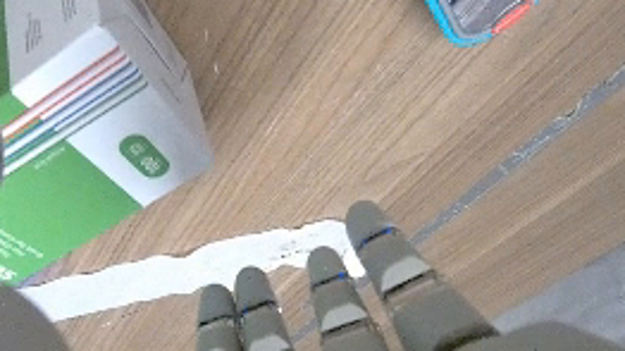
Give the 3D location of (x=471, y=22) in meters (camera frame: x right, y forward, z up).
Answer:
(0.065, 0.266, 0.058)

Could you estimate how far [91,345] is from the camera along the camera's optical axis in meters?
0.402

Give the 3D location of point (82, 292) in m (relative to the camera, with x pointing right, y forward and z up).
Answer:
(-0.162, 0.345, -0.074)

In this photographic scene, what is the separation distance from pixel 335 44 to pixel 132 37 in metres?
0.119

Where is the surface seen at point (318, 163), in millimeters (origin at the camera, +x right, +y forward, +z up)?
(1, 334, 5)

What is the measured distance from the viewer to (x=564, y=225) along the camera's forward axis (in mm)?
524

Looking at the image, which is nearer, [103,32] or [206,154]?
[103,32]

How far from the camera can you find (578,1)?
31.6cm

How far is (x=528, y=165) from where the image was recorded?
1.383 ft

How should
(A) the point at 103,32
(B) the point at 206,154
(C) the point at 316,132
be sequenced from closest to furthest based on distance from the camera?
1. (A) the point at 103,32
2. (B) the point at 206,154
3. (C) the point at 316,132

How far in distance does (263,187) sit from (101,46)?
18.2 centimetres

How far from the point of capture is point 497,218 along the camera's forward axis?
47.1 cm

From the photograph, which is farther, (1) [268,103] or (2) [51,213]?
(1) [268,103]

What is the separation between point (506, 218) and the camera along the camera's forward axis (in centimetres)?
47.7

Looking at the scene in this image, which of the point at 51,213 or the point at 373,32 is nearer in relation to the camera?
the point at 51,213

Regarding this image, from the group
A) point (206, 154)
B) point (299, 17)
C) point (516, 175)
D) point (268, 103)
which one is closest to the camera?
point (206, 154)

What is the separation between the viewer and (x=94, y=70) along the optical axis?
16.4cm

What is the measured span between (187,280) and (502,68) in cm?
23.1

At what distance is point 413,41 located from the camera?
29.3 cm

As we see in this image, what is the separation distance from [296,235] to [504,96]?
0.146 meters

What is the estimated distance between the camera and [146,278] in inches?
14.12

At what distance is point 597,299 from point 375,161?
1.231 ft

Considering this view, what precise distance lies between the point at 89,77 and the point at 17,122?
29 mm
